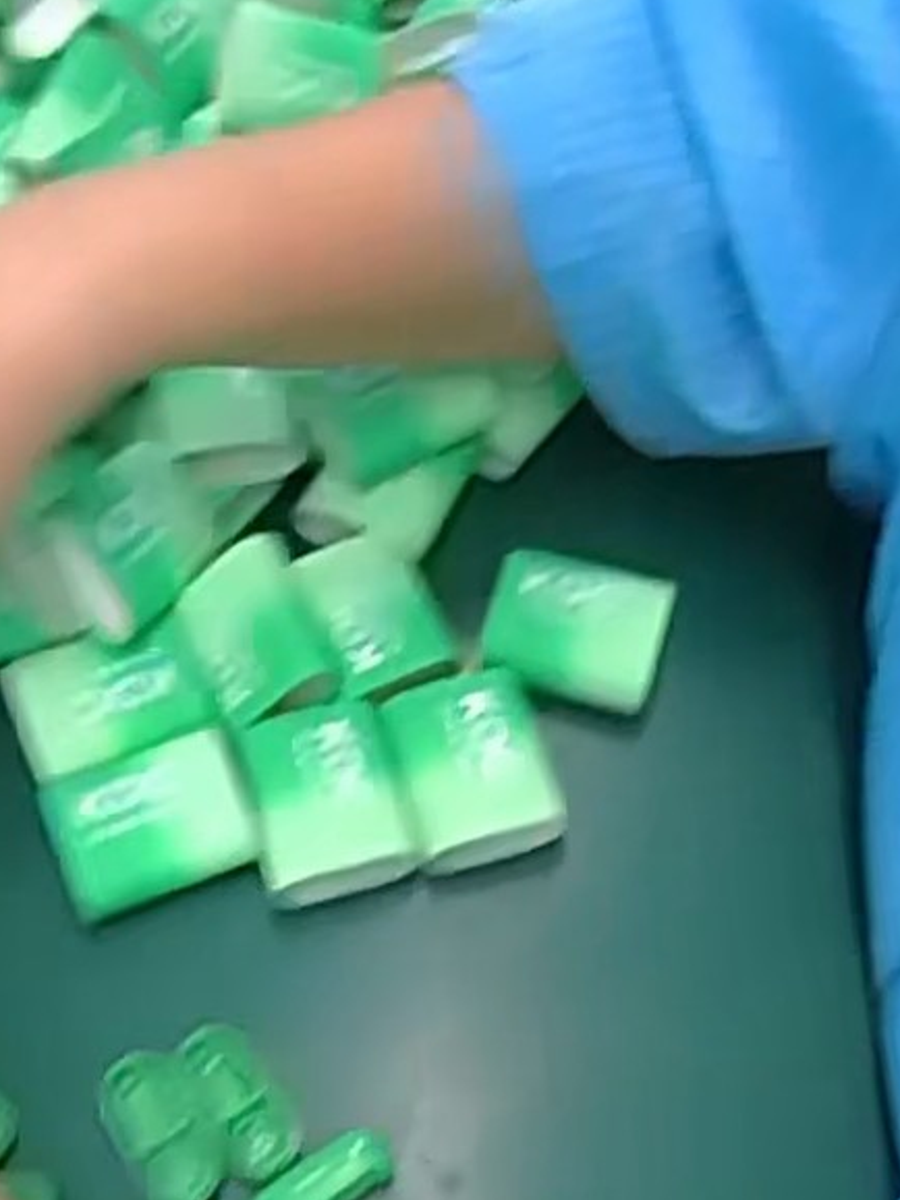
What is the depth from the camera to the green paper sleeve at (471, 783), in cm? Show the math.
Opposite edges: (445, 677), (499, 863)
True size across the line of sight ≈ 4.6 cm
Size in pixels = √((499 − 445)² + (863 − 677)²) = 194 px
Focal length ≈ 1510 px
Depth = focal length × true size ÷ size in pixels = 1510 × 4.6 ÷ 194 = 35.8 cm
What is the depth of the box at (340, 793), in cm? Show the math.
Opposite edges: (301, 708), (351, 895)
True size across the line of sight ≈ 4.6 cm
Size in pixels = √((351 − 301)² + (895 − 708)²) = 194 px
Depth = focal length × true size ÷ size in pixels = 1510 × 4.6 ÷ 194 = 35.8 cm
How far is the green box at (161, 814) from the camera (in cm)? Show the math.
Opposite edges: (56, 860), (246, 789)
True size across the line of sight ≈ 4.7 cm
Size in pixels = √((246 − 56)² + (860 − 789)²) = 203 px
Depth = focal length × true size ÷ size in pixels = 1510 × 4.7 ÷ 203 = 35.0 cm
